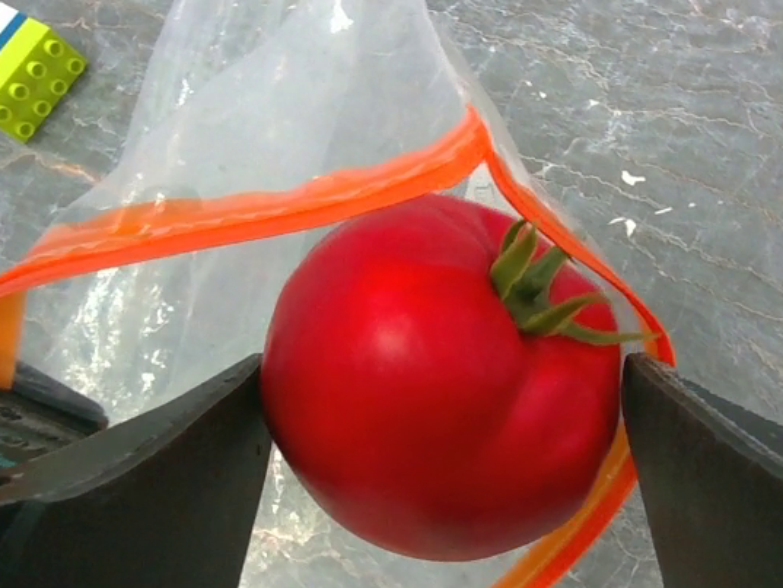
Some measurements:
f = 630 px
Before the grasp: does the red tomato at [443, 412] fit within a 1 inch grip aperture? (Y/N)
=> N
